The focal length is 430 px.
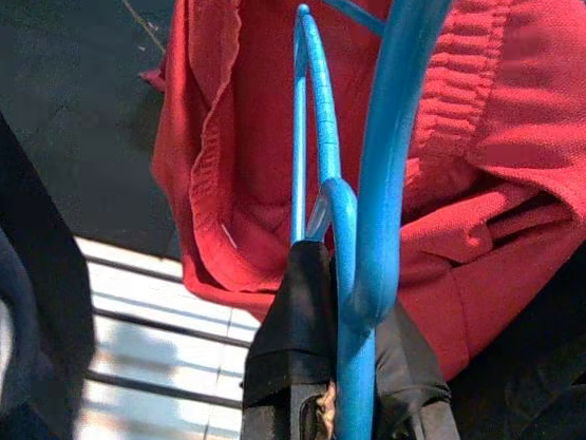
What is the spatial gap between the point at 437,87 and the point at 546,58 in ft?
0.146

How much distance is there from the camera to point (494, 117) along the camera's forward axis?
0.635ft

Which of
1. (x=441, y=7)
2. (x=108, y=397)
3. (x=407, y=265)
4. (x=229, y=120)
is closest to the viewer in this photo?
(x=441, y=7)

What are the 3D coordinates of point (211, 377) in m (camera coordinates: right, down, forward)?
(-0.154, 0.296, 0.808)

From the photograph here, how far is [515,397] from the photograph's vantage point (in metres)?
0.245

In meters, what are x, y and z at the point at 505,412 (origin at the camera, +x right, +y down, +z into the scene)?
(0.123, 0.111, 0.252)

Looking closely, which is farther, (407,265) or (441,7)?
(407,265)

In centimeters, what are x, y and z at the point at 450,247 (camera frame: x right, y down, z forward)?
(8.2, 1.4, 22.5)

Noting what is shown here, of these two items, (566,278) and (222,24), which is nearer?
(566,278)

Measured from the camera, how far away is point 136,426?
2.383ft

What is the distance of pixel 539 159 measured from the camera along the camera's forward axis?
189mm

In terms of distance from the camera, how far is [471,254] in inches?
8.80

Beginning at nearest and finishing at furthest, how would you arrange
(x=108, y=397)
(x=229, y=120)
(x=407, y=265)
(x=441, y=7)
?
(x=441, y=7) → (x=407, y=265) → (x=229, y=120) → (x=108, y=397)

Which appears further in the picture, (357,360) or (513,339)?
(513,339)

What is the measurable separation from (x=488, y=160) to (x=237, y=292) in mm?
234

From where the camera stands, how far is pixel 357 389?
0.201 feet

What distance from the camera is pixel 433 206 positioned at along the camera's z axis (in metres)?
0.233

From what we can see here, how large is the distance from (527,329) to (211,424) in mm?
659

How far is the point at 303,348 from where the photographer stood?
0.210ft

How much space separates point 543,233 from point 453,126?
0.065m

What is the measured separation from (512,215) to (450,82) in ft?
0.234

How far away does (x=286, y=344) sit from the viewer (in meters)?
0.065

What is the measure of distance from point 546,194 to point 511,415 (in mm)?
135
